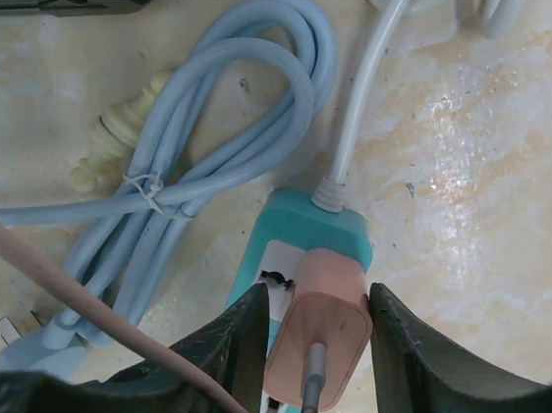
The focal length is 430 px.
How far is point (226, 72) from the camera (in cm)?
17.7
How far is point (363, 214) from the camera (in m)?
0.196
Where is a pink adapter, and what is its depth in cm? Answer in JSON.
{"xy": [326, 321], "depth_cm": 13.3}
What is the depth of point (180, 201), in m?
0.168
